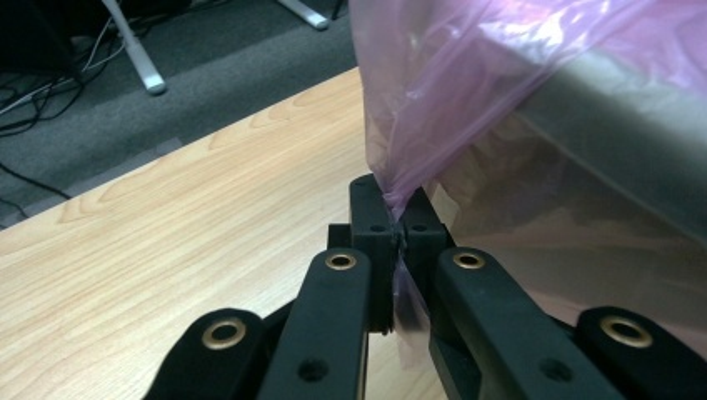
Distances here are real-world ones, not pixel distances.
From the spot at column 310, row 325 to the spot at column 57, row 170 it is 147.2 cm.
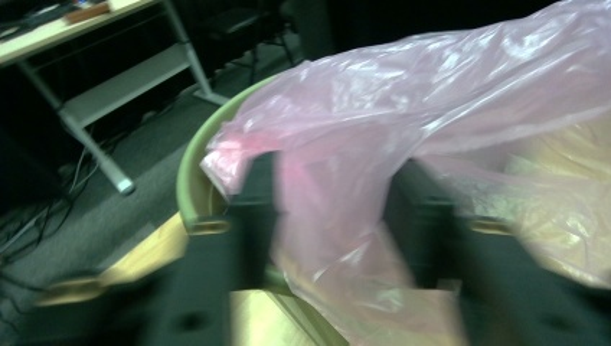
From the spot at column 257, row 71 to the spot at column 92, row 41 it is 94.4 cm.
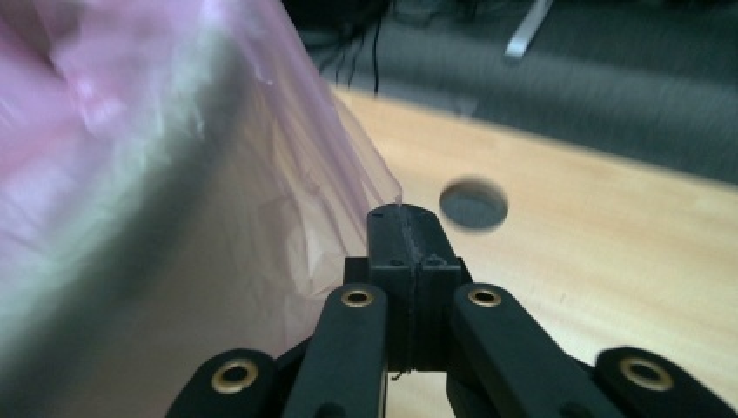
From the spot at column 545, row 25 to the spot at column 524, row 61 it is 27.8 cm.
